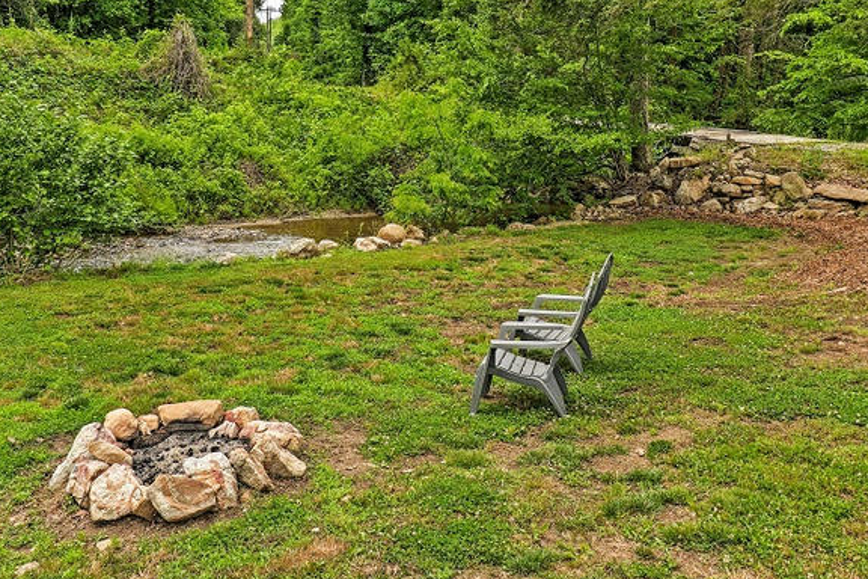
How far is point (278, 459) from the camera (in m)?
4.082
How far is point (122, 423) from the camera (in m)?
4.387
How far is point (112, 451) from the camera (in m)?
4.016
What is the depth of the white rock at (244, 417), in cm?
459.0
